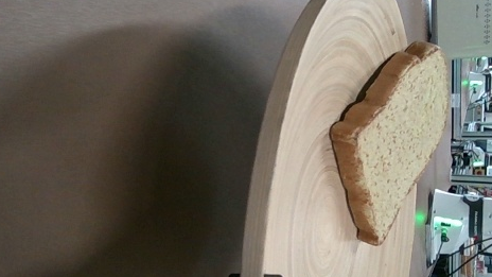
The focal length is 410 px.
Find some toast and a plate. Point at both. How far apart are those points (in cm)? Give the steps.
Toast: at (396, 142), depth ~ 29.8 cm
Plate: at (303, 208), depth ~ 23.2 cm
Gap across the image ~ 8.1 cm
Depth gap = 29.8 - 23.2 = 6.6 cm
Distance = sqrt(gap across the image**2 + depth gap**2) = sqrt(8.1**2 + 6.6**2) = 10.4 cm
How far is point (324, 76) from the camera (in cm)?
22.4
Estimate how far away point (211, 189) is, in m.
0.267
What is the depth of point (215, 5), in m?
0.264
